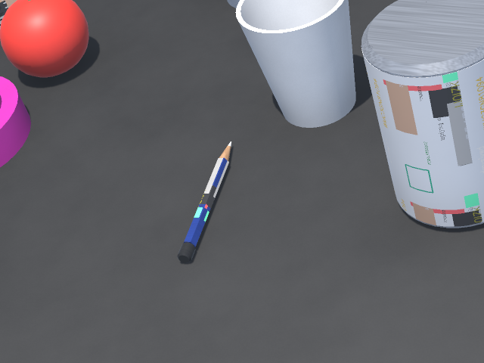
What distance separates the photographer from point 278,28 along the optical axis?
0.712m

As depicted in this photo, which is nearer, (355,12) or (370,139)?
(370,139)

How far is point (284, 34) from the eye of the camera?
0.649 metres

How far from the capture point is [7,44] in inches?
31.62

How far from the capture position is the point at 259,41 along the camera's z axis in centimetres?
66.2

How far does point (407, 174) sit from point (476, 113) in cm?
5.6

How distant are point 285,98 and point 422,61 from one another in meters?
0.166

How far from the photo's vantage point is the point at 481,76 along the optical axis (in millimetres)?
541

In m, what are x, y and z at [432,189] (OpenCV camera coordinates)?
(0.100, 0.004, 0.586)

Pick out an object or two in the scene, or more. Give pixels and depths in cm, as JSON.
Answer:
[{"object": "pencil", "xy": [204, 207], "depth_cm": 66.1}]

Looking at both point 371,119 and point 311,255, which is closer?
point 311,255

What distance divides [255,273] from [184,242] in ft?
0.162

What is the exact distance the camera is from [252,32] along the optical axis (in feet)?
2.166

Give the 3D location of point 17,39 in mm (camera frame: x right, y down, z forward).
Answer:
(-160, -101, 796)

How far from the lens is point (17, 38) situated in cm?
79.6

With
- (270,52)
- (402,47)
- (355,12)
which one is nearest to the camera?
(402,47)

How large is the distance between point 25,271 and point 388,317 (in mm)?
229

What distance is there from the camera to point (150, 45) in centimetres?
83.1
